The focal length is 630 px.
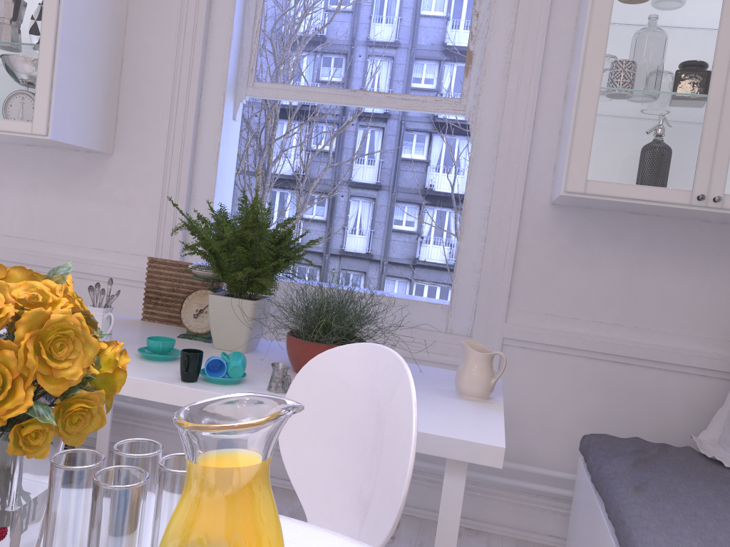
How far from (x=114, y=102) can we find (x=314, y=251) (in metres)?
3.43

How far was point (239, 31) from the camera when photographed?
2640mm

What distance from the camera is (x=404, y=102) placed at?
2.55 metres

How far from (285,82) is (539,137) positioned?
1.08 metres

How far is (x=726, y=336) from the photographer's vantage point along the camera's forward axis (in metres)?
2.22

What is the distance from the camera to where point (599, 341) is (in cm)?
229

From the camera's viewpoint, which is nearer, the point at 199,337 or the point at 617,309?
the point at 199,337

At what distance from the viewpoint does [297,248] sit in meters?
2.14

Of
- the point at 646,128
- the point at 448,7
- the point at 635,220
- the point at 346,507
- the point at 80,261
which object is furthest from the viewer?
the point at 80,261

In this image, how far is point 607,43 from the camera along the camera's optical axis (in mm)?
1890

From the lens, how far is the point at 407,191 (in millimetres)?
5779

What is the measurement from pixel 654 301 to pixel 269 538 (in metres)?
2.06

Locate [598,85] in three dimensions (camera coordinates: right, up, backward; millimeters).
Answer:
(701, 564, -1898)

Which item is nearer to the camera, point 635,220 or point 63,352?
point 63,352

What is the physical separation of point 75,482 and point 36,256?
2493mm

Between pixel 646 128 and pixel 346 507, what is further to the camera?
pixel 646 128

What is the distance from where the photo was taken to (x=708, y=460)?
6.42 ft

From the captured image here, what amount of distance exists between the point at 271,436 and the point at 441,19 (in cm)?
233

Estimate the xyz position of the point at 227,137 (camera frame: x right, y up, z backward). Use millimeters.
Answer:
(-581, 572, -2665)

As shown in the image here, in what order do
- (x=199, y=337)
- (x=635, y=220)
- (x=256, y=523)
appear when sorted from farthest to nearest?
(x=635, y=220), (x=199, y=337), (x=256, y=523)

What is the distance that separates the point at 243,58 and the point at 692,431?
2275mm

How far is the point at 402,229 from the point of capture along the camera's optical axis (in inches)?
228

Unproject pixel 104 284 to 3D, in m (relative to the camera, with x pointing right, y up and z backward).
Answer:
(-1.12, -0.05, -2.71)
